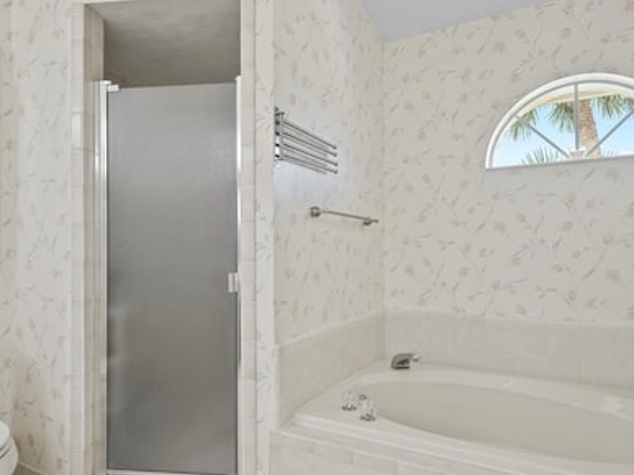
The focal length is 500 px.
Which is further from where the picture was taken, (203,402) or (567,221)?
(567,221)

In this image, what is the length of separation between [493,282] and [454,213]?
43 centimetres

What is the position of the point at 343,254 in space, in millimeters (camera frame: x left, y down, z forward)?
(-131, 88, 2483)

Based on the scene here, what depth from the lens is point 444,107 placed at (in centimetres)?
284

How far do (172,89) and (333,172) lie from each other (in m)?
0.80

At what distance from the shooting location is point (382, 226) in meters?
2.96

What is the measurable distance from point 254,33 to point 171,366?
141 centimetres

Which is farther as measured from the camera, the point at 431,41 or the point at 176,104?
the point at 431,41

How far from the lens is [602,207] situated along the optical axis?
8.04 ft

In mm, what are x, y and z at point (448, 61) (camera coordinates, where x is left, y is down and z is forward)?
(-740, -993, 2823)

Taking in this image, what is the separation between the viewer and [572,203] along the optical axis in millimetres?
2514

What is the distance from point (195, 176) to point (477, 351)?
175 cm

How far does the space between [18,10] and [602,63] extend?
9.08 ft

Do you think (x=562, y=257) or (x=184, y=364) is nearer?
(x=184, y=364)

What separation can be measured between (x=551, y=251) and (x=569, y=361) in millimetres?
558

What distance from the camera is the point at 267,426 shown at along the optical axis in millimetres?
1911

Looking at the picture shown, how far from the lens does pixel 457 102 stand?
280 cm

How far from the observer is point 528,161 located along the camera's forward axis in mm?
2680

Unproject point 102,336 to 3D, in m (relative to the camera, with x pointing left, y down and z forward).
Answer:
(0.92, 0.42, 2.11)

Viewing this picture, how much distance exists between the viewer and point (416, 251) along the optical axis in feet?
9.48

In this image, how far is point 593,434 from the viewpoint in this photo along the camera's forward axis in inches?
82.8
